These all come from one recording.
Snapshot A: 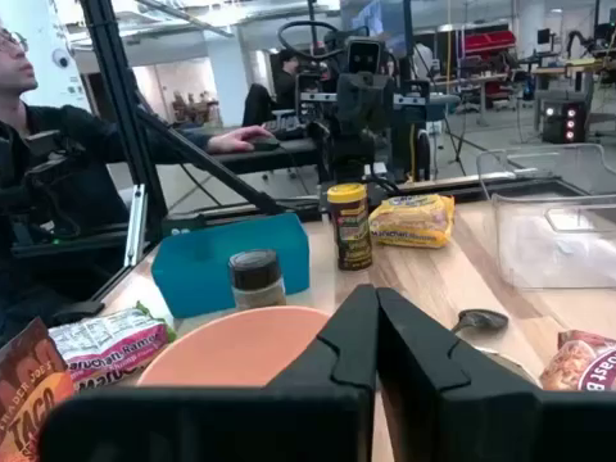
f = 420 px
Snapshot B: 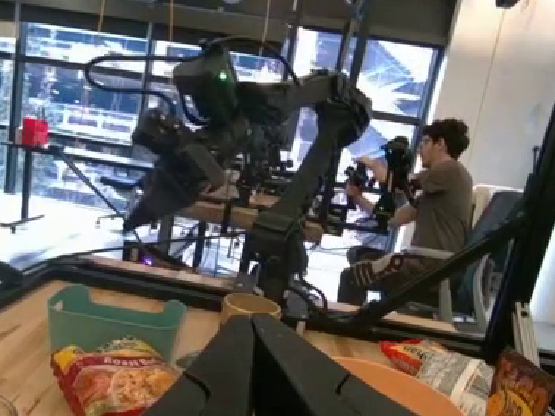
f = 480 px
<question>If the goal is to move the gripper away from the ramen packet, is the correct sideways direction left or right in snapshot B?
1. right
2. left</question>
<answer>1.</answer>
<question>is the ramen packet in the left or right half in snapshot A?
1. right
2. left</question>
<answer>1.</answer>
